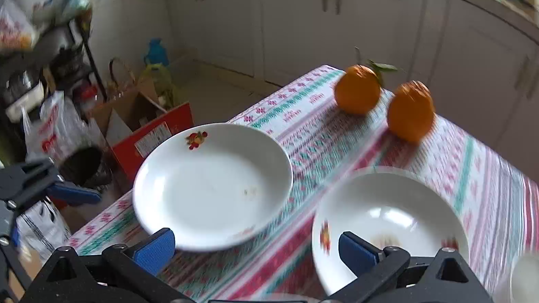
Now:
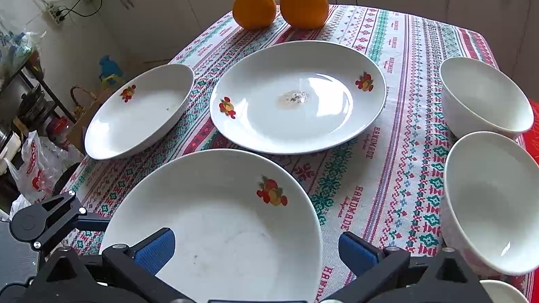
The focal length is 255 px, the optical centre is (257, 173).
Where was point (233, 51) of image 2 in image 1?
[325, 136]
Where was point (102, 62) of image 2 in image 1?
[151, 44]
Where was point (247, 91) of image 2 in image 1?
[344, 216]
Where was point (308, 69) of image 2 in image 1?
[404, 208]
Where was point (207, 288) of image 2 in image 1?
out of view
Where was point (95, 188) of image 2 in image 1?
hidden
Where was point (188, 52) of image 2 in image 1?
[272, 109]
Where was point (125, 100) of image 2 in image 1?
[190, 147]
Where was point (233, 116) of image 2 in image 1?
[328, 250]
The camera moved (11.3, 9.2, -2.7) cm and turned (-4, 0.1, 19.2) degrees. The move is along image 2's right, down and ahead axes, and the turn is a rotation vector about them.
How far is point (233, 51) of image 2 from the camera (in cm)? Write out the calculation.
In image 1: (325, 136)
Lens distortion: too large to triangulate
Depth by eye: about 38.4 cm
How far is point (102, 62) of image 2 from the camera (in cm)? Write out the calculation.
In image 1: (151, 44)
Lens distortion: too large to triangulate
Depth by eye: about 137.4 cm
